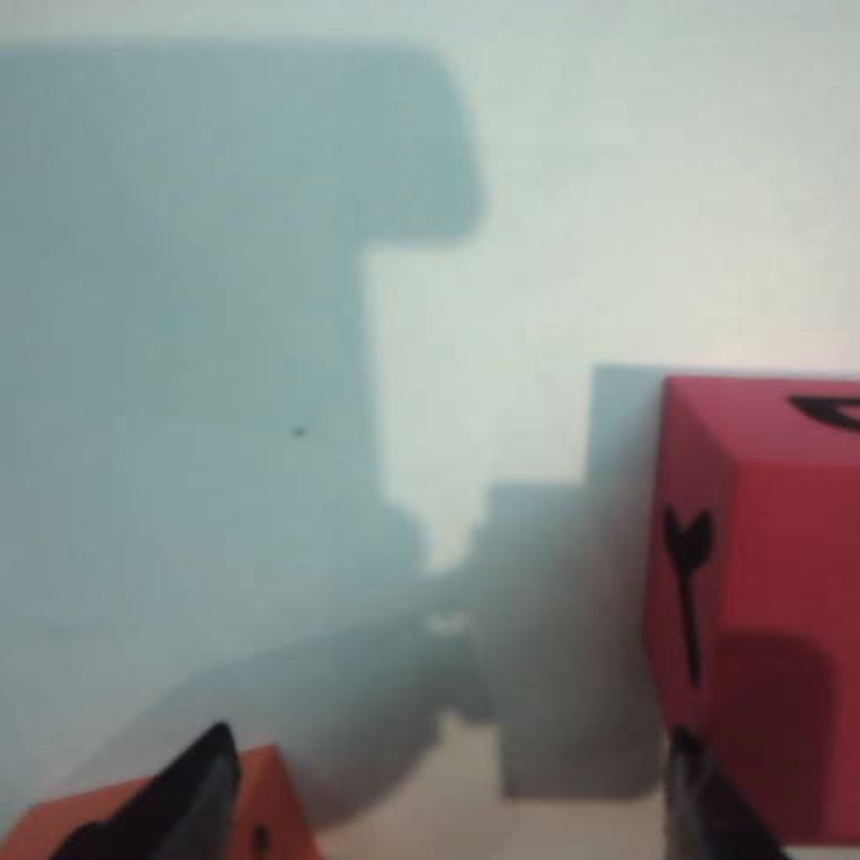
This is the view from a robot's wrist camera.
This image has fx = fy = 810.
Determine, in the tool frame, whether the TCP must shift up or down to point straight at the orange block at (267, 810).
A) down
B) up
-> A)
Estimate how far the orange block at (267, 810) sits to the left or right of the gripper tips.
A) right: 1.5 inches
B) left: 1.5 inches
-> B)
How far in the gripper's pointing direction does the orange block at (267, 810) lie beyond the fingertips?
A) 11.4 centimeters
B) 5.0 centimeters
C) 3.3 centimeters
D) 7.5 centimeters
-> C)
